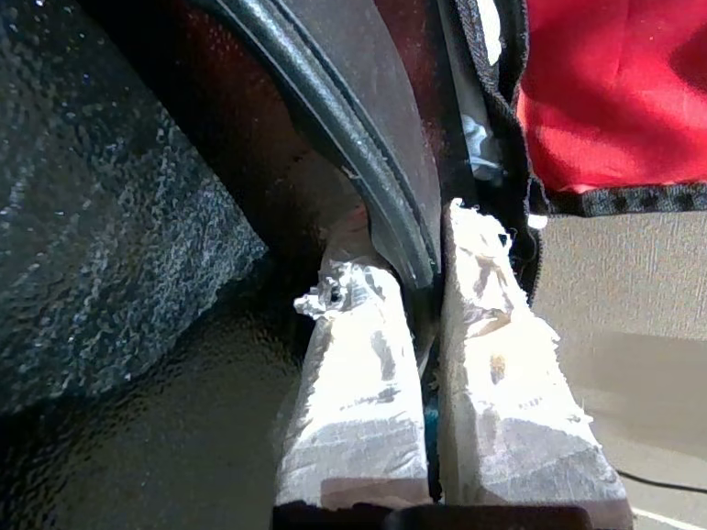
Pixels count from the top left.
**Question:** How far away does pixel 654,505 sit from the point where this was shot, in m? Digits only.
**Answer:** 0.587

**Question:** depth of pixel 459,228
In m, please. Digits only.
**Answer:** 0.113

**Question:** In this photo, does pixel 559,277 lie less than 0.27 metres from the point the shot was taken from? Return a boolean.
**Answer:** false

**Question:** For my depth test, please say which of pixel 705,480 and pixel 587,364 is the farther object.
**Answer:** pixel 705,480

